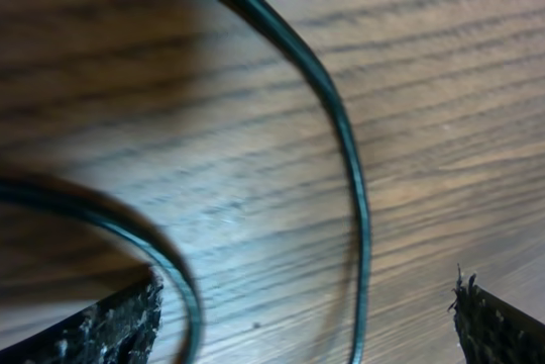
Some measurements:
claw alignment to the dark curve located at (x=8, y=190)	Left by 0.06 m; up by 0.04 m.
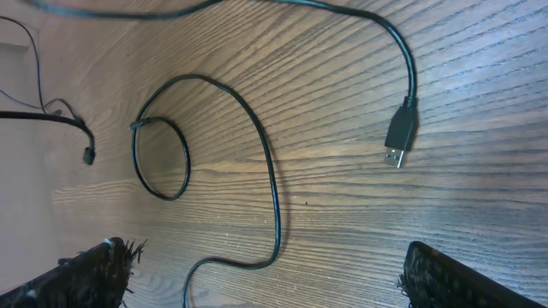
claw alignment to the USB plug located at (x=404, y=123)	Right by 0.09 m; up by 0.01 m.
